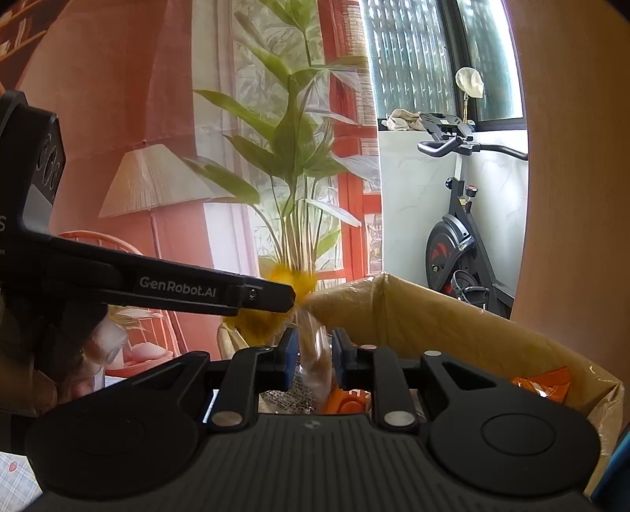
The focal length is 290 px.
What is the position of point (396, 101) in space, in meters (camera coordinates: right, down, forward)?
(0.507, -0.951, 1.504)

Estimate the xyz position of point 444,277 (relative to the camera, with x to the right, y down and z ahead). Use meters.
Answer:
(0.606, 0.072, 1.240)

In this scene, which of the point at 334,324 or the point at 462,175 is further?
the point at 462,175

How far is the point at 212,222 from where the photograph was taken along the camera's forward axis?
53.6cm

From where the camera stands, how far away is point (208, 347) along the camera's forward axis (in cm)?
61.6

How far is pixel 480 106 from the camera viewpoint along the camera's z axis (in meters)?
1.29

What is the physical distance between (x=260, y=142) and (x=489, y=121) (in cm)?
138.1

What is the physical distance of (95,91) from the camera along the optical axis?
1.233 feet

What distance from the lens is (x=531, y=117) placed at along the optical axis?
0.29 meters

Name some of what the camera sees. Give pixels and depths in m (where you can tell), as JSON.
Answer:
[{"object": "lamp", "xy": [154, 181], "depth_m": 0.475}, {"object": "checked cloth", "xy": [15, 480]}, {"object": "plant", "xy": [291, 157], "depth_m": 0.542}]

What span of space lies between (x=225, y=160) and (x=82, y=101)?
13.22 inches

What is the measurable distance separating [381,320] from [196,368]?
0.28 m

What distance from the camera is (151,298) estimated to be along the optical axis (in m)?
0.10

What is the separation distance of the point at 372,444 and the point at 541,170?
426 mm

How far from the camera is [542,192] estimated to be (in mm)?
304

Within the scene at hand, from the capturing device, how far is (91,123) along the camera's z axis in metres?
0.39

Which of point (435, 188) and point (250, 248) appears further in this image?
point (435, 188)

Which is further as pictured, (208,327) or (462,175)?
(462,175)
